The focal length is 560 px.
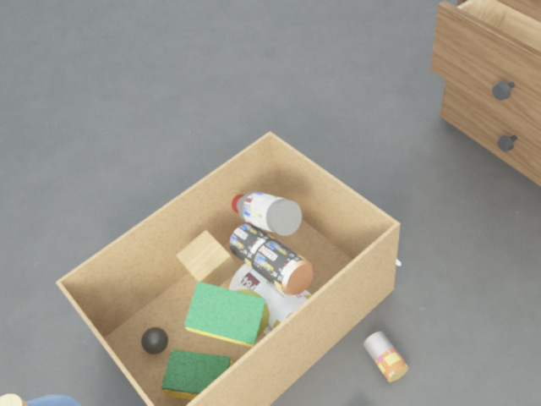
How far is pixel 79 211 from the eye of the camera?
1049 mm

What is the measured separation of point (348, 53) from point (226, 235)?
0.552 m

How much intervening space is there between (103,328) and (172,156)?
1.258 ft

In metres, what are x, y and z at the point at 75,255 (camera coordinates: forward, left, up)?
(0.986, 0.340, -0.091)

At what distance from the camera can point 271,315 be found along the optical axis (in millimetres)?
780

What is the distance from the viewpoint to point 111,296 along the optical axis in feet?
2.724

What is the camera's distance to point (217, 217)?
90.2 cm

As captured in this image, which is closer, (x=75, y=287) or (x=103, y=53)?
(x=75, y=287)

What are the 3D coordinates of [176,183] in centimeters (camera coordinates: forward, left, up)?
(106.5, 17.8, 3.6)

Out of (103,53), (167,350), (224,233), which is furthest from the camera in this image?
(103,53)

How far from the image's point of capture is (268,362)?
69.7 cm

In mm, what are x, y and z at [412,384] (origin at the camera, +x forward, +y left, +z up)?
(776, -196, -249)

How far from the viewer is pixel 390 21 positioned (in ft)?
4.296

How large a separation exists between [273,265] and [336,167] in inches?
13.86

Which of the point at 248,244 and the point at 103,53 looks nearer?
the point at 248,244

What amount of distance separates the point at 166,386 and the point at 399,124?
0.647 metres

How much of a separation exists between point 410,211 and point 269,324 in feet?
1.104

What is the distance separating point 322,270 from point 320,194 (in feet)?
0.419

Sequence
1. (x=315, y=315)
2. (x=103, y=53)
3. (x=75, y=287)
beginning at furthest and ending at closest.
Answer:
1. (x=103, y=53)
2. (x=75, y=287)
3. (x=315, y=315)

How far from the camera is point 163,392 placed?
80.8 cm

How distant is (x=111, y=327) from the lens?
87.1 centimetres

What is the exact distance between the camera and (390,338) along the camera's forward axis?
82.1 centimetres
